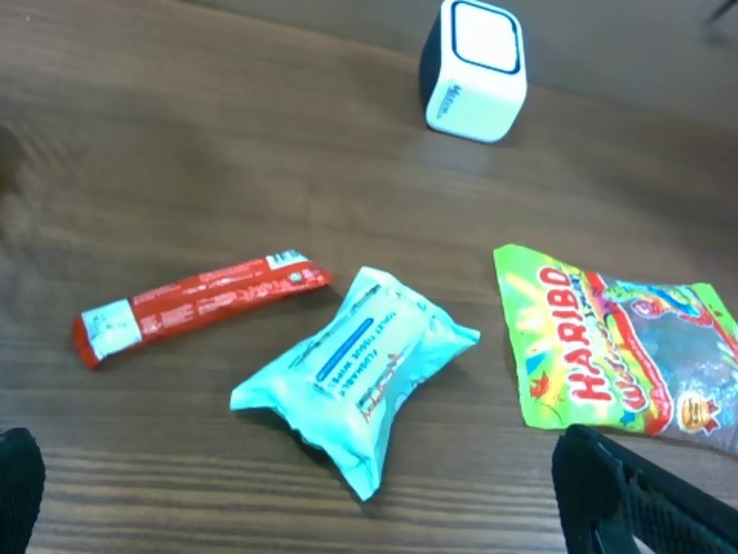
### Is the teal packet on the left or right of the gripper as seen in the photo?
Right

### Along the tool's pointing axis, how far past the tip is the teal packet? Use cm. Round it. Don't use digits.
Thirteen centimetres

